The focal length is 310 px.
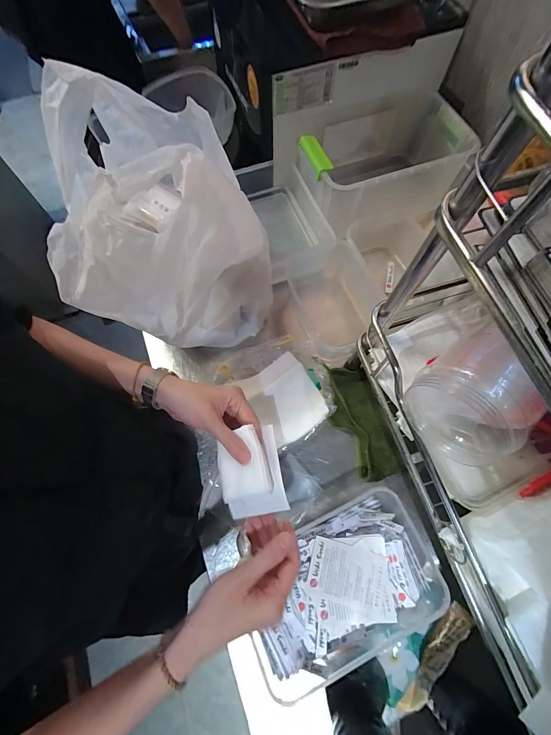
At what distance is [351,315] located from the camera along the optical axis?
638 mm

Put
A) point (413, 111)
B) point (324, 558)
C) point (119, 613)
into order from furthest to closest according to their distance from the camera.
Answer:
1. point (413, 111)
2. point (324, 558)
3. point (119, 613)

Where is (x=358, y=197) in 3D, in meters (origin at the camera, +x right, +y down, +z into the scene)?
(0.154, -0.317, 0.581)

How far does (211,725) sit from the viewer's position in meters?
1.047

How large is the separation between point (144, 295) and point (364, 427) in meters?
0.404

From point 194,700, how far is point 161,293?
4.663 feet

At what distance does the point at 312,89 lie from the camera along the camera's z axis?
0.605m

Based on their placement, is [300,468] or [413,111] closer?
[300,468]

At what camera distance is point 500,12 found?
0.620 meters

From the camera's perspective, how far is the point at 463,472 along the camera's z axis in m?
0.385

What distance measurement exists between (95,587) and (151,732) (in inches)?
51.35

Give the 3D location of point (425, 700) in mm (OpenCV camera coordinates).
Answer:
(196, 436, 408)

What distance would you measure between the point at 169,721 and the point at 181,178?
160.8 centimetres

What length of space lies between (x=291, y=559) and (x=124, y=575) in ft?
0.590

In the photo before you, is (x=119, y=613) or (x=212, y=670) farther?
(x=212, y=670)

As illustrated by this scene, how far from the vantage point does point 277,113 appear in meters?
0.610

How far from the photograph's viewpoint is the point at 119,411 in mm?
342

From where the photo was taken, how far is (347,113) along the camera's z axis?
657 millimetres

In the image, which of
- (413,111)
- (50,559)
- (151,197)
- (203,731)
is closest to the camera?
(50,559)

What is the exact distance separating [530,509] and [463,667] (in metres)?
0.239

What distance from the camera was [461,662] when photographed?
0.411m

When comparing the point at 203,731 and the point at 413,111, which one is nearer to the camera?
the point at 413,111

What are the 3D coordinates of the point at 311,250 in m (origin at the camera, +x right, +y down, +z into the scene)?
(0.068, -0.220, 0.588)
